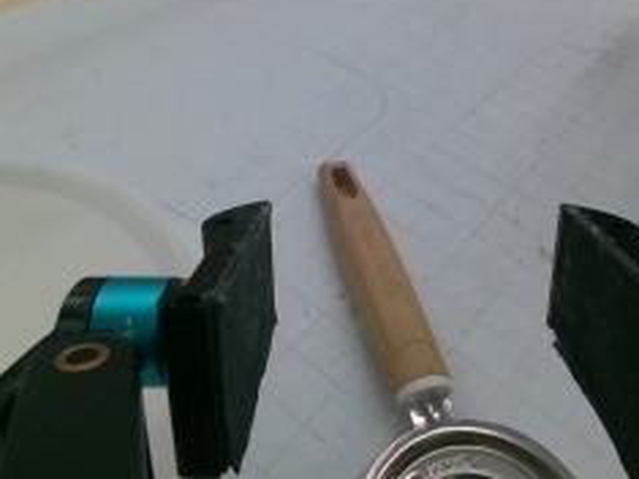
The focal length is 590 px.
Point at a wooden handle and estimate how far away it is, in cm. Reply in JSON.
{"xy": [401, 336], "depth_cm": 20.6}
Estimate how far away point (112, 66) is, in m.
0.329
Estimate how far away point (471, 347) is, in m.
0.229
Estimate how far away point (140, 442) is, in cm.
5.5
